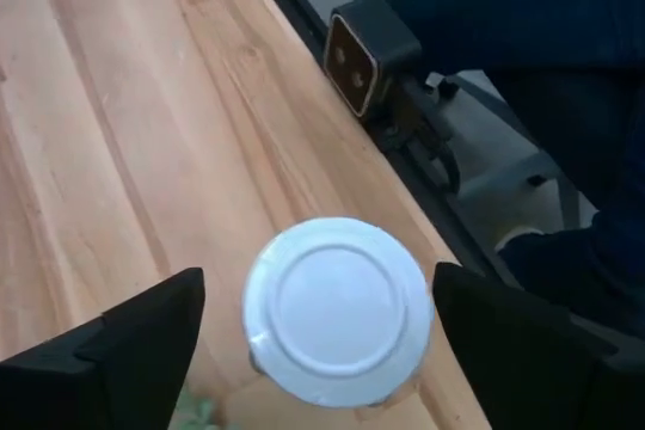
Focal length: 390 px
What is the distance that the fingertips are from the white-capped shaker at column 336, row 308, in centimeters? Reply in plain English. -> Straight-line range from the fingertips to the white-capped shaker at column 336, row 308: 2.0 cm.
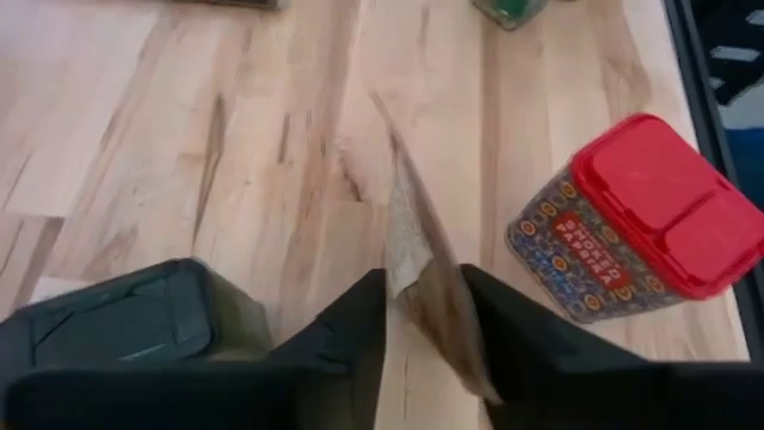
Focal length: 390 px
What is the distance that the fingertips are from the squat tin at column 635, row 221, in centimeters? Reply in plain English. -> Straight-line range from the fingertips to the squat tin at column 635, row 221: 8.1 cm.
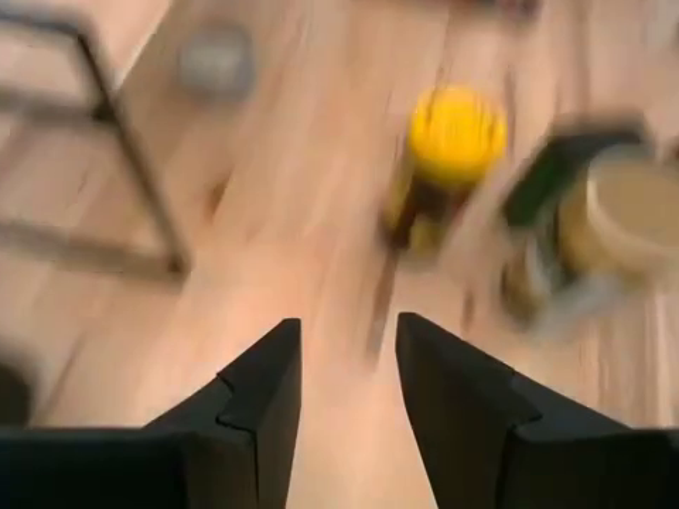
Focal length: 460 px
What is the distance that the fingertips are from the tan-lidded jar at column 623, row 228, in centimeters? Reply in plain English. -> Straight-line range from the fingertips to the tan-lidded jar at column 623, row 228: 15.9 cm.
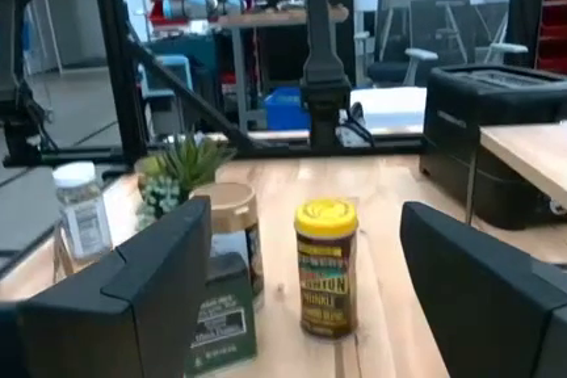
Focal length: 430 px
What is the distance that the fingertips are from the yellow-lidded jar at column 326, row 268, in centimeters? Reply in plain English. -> Straight-line range from the fingertips to the yellow-lidded jar at column 326, row 268: 23.3 cm.
